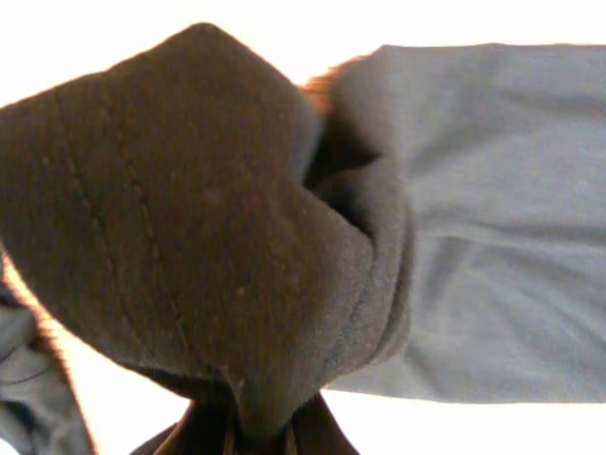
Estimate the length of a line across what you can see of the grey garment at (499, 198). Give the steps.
Actual size ≈ 20.3 cm
Edges: (499, 46), (499, 401)
Size in pixels = 401 − 46 = 355 px
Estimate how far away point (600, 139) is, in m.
0.206
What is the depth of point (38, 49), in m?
0.207
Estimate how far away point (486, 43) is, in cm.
19.7
